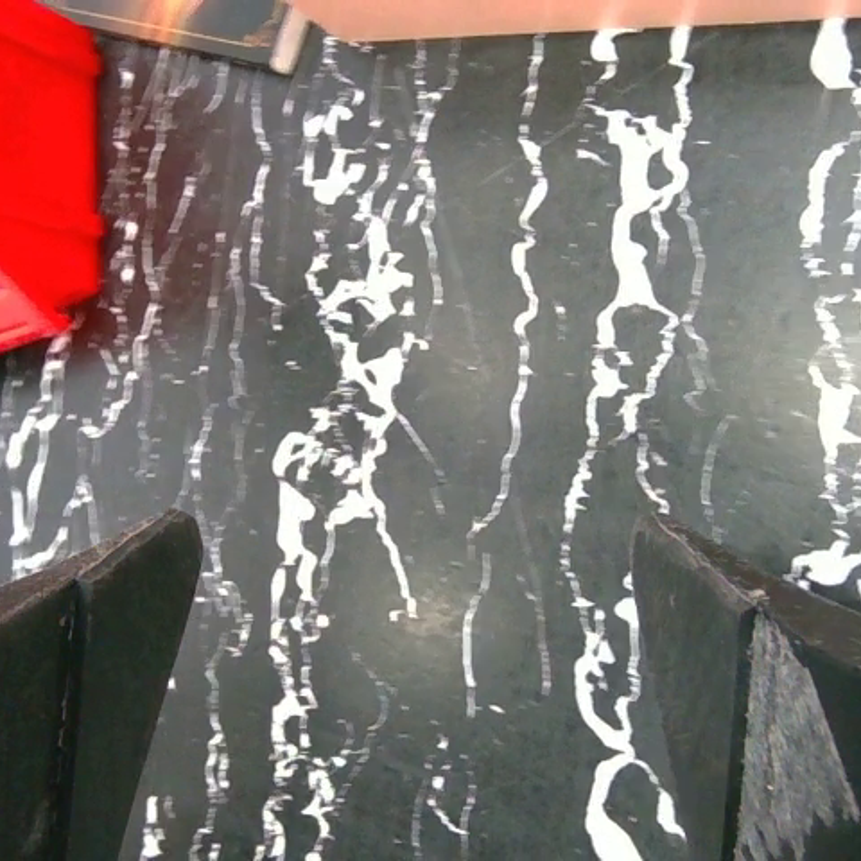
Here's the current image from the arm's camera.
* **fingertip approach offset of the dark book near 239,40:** 26.7 centimetres.
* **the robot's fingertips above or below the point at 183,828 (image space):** Above.
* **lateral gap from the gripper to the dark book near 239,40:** 8.0 centimetres to the left.
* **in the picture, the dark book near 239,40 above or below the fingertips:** Above.
